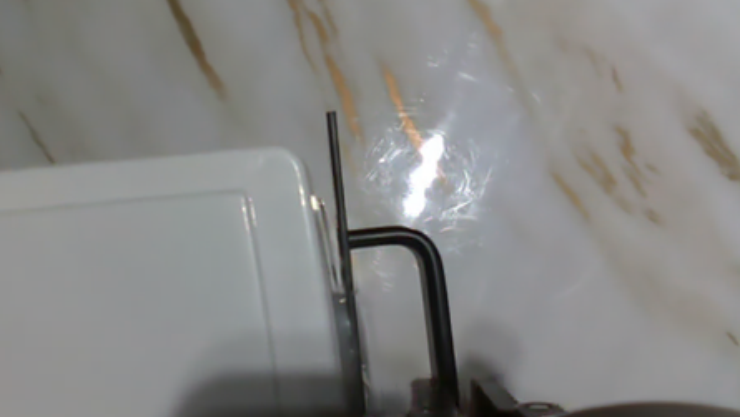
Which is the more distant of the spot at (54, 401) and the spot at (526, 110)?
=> the spot at (526, 110)
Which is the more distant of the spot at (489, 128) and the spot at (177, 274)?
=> the spot at (489, 128)
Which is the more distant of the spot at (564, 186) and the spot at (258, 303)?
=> the spot at (564, 186)
